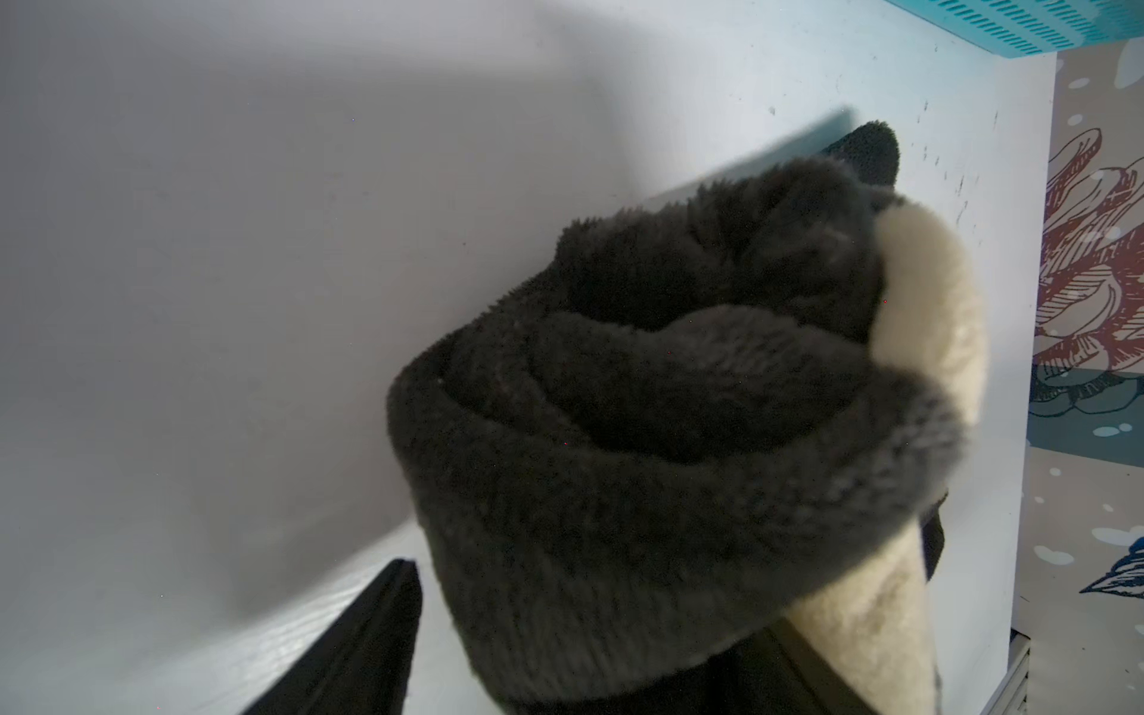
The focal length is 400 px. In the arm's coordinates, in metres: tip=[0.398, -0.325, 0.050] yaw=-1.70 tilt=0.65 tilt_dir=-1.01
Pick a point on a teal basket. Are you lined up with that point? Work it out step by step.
Teal basket: at (1019, 28)
Where the gripper would land if it went straight down: (512, 517)
Error right in the picture ≈ 0.299 m
Error up in the picture ≈ 0.213 m
Picture right, in the arm's axes = (cos(yaw), sin(yaw)) = (cos(-1.70), sin(-1.70)) = (-0.129, -0.992)
Picture up, in the arm's axes = (-sin(yaw), cos(yaw)) = (0.992, -0.129)
Move = error right * picture right + error up * picture up = 0.299 * (-0.129, -0.992) + 0.213 * (0.992, -0.129) = (0.173, -0.324) m
New position = tip + move = (0.398, -0.325) + (0.173, -0.324) = (0.571, -0.649) m
Length of the move = sqrt(0.173^2 + (-0.324)^2) = 0.367 m
Lined up (within 0.02 m)? 0.367 >= 0.02, so no
